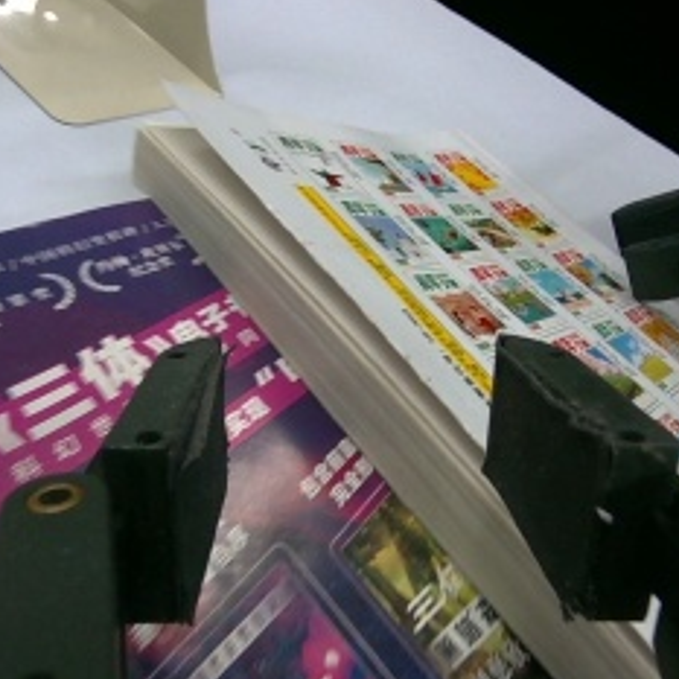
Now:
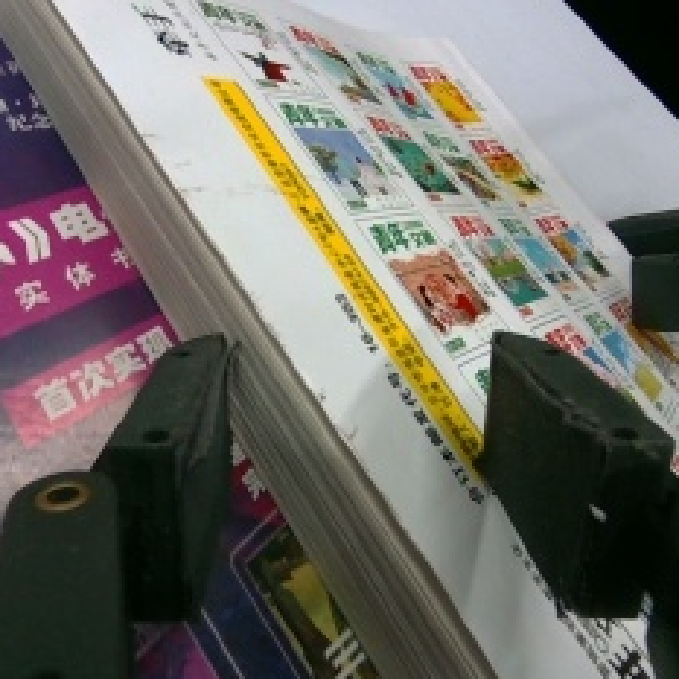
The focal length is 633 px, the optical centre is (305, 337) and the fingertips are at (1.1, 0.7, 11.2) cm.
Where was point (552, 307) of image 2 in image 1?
[558, 322]
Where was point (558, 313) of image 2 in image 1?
[564, 326]
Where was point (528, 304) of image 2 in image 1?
[538, 321]
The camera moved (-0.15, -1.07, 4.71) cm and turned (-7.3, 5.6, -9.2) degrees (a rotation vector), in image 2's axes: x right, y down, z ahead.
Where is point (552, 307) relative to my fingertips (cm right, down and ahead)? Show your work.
Same point in image 1: (558, 322)
Lens distortion: small
Without the rotation = (558, 322) rotated by (7.3, -5.6, 9.2) degrees = (496, 278)
Disparity in x = 496 − 552 = -56 px
Pixels from centre = 496 − 305 = 191 px
Depth = (focal length × move right − pixels from centre × move ahead) ÷ disparity = (633 × (-0.15) − 191 × 4.71) ÷ (-56) = (-94.95 − 899.61) ÷ (-56) = -994.56 ÷ (-56) = 17.8 cm
Right of the camera = (x − centre x) × depth ÷ focal length = (552 − 305) × 17.8 ÷ 633 = 6.9 cm
Down from the camera = (y − centre y) × depth ÷ focal length = (307 − 337) × 17.8 ÷ 633 = -0.8 cm
From the fingertips = (right, down, depth) − fingertips = (6.9, -0.8, 17.8) − (1.1, 0.7, 11.2) = (5.8, -1.5, 6.6) cm
If I closed now, would that point be between the fingertips? no
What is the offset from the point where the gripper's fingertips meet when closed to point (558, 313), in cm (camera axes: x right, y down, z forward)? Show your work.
Same point in image 1: (564, 326)
Lens distortion: small
Without the rotation = (564, 326) rotated by (7.3, -5.6, 9.2) degrees = (501, 283)
Disparity in x = 501 − 558 = -57 px
Pixels from centre = 501 − 305 = 196 px
Depth = (focal length × move right − pixels from centre × move ahead) ÷ disparity = (633 × (-0.15) − 196 × 4.71) ÷ (-57) = (-94.95 − 923.16) ÷ (-57) = -1018.11 ÷ (-57) = 17.9 cm
Right of the camera = (x − centre x) × depth ÷ focal length = (558 − 305) × 17.9 ÷ 633 = 7.2 cm
Down from the camera = (y − centre y) × depth ÷ focal length = (313 − 337) × 17.9 ÷ 633 = -0.7 cm
From the fingertips = (right, down, depth) − fingertips = (7.2, -0.7, 17.9) − (1.1, 0.7, 11.2) = (6.1, -1.4, 6.7) cm
If I closed now, would that point be between the fingertips? no
